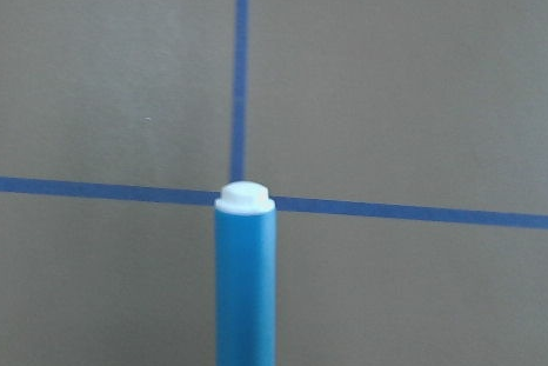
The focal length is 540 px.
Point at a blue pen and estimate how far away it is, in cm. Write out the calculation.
Location: (245, 208)
Endpoints: (216, 304), (274, 304)
Size in the image = 274 - 216 = 58 px
Physical size ≈ 1.9 cm
Depth = focal length * physical size / size in the image = 540 * 1.9 / 58 = 17.7 cm
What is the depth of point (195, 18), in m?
0.43
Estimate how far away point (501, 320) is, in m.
0.35
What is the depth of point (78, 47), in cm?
40.4
